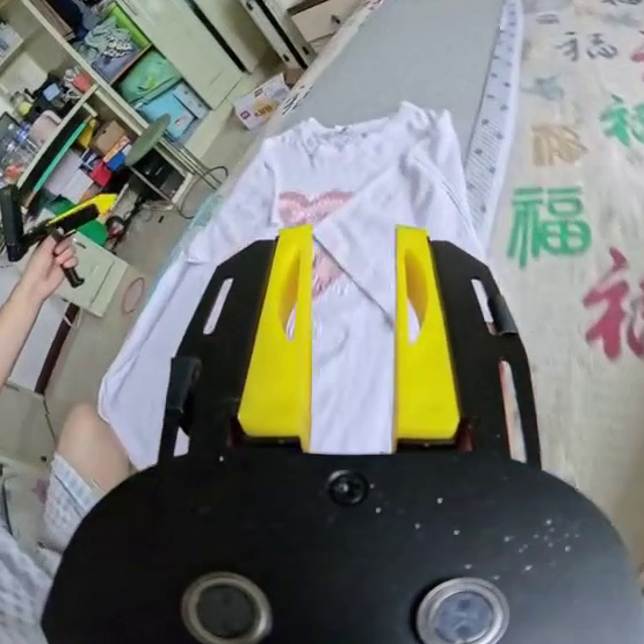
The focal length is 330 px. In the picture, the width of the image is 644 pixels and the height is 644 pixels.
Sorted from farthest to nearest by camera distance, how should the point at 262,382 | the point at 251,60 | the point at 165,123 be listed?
the point at 251,60
the point at 165,123
the point at 262,382

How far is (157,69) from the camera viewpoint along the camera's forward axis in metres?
1.890

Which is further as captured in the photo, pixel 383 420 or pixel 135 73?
pixel 135 73

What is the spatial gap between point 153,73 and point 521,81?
2.703 metres

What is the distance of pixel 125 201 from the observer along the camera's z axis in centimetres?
267.1

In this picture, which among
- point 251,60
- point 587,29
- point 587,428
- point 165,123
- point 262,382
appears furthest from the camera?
point 251,60

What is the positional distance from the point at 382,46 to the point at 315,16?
1.251 meters

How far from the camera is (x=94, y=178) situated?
85.30 inches

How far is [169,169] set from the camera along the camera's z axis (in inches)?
87.89

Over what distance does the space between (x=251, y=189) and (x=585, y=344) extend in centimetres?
70.4

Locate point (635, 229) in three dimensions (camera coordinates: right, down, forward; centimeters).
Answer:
(37.9, -8.8, 27.0)

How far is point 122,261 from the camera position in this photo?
2.346m

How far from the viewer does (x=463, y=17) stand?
0.572 m

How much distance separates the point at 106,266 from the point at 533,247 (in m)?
2.740

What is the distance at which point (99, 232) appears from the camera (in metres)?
2.277

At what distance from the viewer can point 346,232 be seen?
498 mm

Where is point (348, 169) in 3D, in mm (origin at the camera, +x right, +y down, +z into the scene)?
(46, -275, 550)

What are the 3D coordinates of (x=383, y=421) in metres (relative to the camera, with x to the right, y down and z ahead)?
(0.068, 0.117, 0.375)

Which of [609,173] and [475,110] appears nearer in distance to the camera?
[609,173]

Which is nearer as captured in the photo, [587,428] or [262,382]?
[262,382]

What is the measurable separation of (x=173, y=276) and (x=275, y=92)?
1.861 m

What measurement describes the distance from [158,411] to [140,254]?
2222 millimetres

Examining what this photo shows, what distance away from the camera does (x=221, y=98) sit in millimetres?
2355
